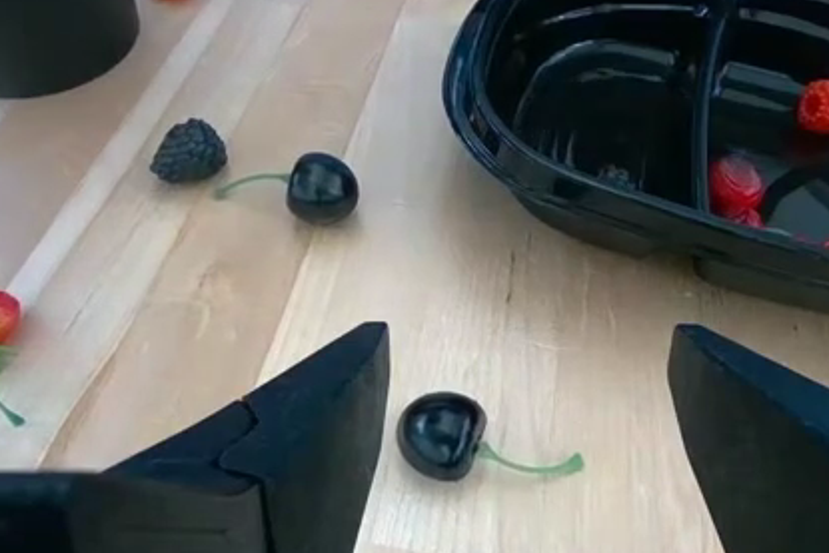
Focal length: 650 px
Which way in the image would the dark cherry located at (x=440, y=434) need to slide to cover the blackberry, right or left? left
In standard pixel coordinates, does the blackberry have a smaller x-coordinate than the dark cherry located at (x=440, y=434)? yes
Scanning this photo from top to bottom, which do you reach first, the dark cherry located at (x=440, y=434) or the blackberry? the blackberry
